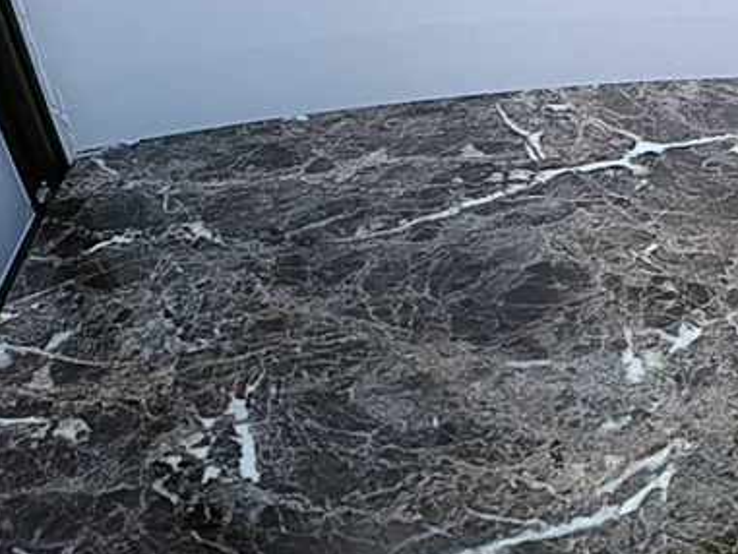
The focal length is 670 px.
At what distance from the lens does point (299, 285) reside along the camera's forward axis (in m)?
0.292

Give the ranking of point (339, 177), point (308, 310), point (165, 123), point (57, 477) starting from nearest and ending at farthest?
point (57, 477) → point (308, 310) → point (339, 177) → point (165, 123)

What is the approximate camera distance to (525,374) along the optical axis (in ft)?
0.797

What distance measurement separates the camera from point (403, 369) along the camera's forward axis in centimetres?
25.1

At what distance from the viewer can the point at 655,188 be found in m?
0.327

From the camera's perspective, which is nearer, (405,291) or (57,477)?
(57,477)

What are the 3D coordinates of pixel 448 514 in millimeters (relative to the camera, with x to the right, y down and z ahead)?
(27, 75, 202)

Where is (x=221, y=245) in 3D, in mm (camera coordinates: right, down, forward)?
(-72, -16, 321)

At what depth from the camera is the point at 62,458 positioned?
226 mm

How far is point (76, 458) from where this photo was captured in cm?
22.6

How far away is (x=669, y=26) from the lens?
0.430 m

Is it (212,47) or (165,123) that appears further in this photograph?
(165,123)

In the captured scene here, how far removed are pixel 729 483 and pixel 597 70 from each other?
33.6 centimetres

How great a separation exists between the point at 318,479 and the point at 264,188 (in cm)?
18.5

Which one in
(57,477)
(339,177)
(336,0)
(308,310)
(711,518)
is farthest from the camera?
(336,0)

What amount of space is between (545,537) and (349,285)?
0.140 meters

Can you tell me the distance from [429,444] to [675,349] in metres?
0.106

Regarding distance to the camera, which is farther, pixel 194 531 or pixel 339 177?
pixel 339 177

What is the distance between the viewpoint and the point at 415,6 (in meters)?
0.412

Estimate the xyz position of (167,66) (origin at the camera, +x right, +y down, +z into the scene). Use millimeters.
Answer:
(-135, -144, 423)

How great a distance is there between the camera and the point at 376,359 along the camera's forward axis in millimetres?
256

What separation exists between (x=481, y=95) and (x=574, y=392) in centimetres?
24.0

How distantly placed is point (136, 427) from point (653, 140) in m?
0.315
